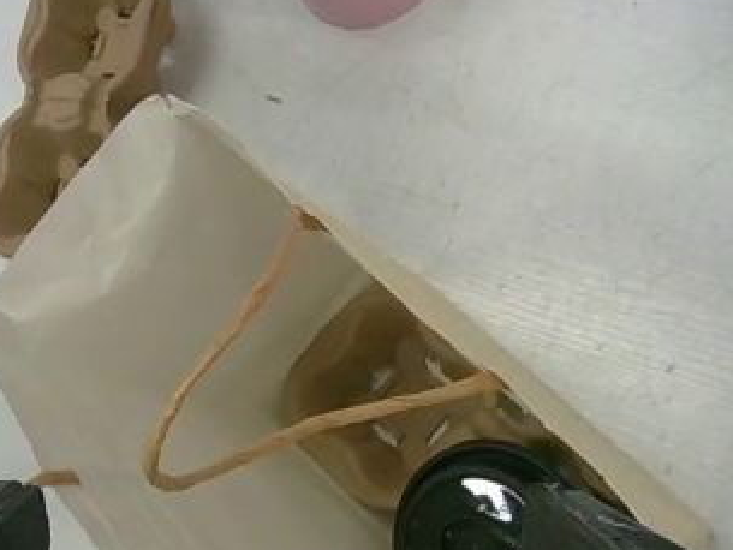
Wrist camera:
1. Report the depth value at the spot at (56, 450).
30.8 centimetres
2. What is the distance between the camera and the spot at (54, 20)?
63.3 centimetres
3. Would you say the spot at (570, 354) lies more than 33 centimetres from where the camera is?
yes
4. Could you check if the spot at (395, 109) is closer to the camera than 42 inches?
yes
